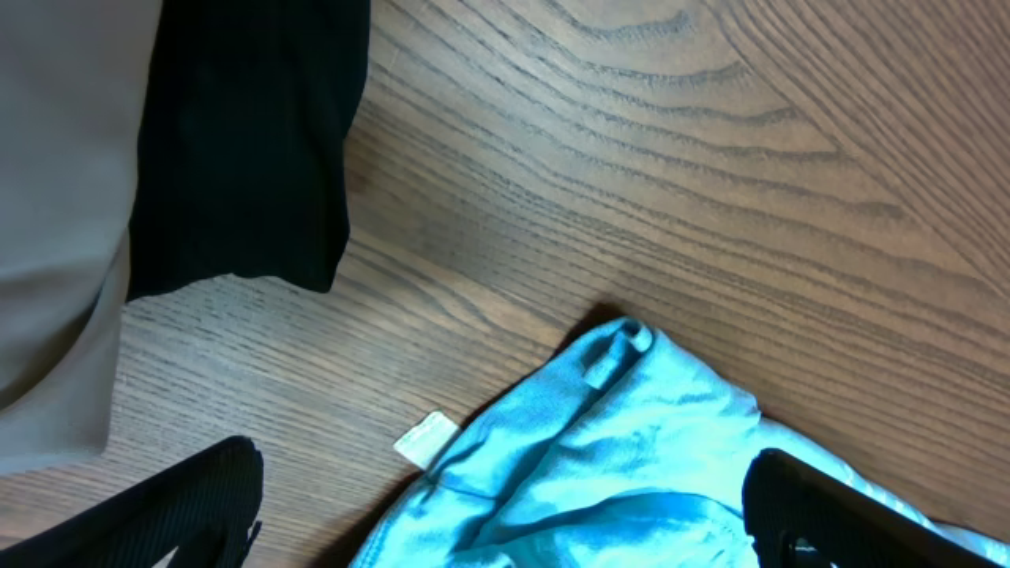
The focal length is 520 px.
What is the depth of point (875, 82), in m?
0.205
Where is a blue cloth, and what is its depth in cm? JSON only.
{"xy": [587, 478], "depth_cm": 21.5}
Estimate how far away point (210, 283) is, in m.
0.179
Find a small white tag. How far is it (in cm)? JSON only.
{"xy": [430, 436], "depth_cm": 22.5}
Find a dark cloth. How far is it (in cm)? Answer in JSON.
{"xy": [258, 60], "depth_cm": 10.2}
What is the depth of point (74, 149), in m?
0.078
